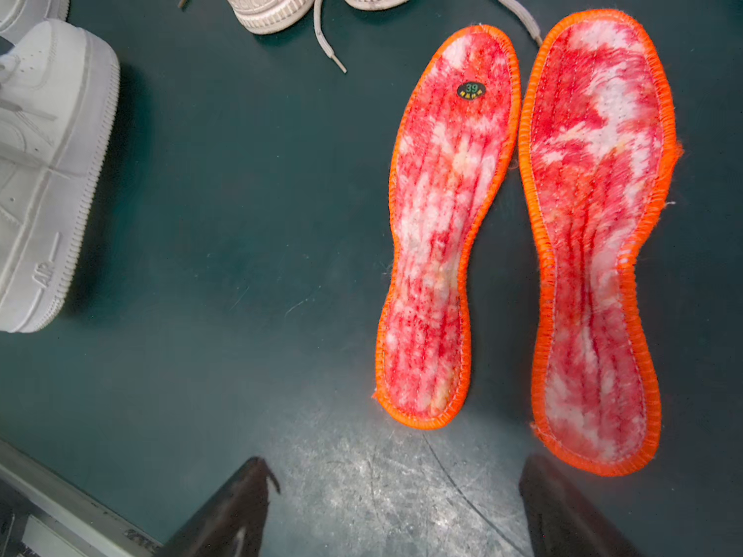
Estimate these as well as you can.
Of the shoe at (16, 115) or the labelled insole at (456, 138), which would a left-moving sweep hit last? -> the shoe
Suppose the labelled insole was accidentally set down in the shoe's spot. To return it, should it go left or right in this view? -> right
